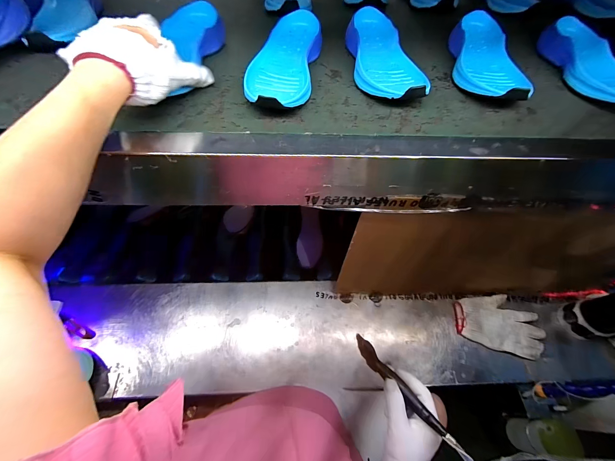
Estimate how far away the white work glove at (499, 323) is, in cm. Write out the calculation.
Opposite edges: (454, 310), (546, 335)
Physical span across the line of sight ≈ 22.5 cm
Apparent span = sqrt((546 - 454)^2 + (335 - 310)^2) = 95 px
Focal length ≈ 260 px
Distance = focal length * physical span / apparent span = 260 * 22.5 / 95 = 61.6 cm
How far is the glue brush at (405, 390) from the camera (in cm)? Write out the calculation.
Opposite edges: (356, 336), (445, 436)
Physical span across the line of sight ≈ 18.3 cm
Apparent span = sqrt((445 - 356)^2 + (436 - 336)^2) = 134 px
Distance = focal length * physical span / apparent span = 260 * 18.3 / 134 = 35.5 cm
